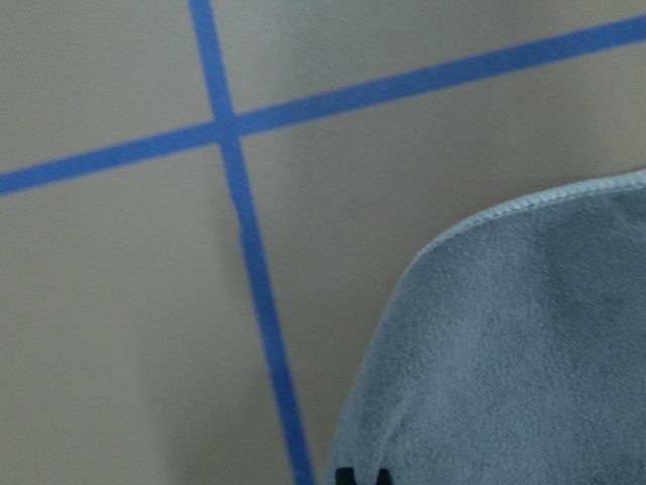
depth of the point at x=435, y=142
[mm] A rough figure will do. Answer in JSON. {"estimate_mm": 200}
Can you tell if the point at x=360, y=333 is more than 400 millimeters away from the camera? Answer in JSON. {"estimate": false}
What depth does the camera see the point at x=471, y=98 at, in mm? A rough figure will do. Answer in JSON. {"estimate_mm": 198}
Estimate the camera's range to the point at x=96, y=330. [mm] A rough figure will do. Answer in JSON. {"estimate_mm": 224}
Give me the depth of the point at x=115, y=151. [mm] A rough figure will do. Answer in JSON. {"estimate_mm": 218}
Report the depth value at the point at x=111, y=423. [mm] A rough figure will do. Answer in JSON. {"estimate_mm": 226}
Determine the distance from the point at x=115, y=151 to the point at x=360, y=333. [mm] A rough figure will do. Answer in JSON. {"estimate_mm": 141}
